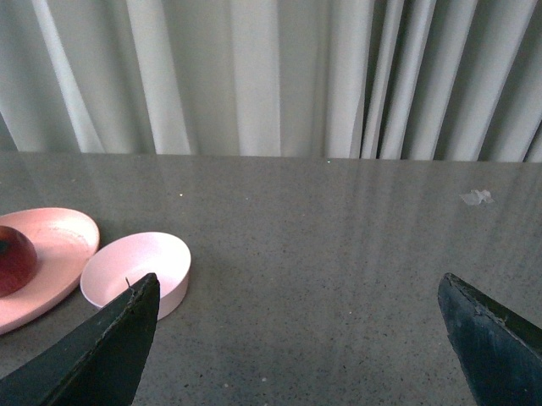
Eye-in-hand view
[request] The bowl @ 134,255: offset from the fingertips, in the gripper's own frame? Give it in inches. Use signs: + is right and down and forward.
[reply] -7.2, 7.8, 10.3
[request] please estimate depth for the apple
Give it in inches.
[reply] 15.5
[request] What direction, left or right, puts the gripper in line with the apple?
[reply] left
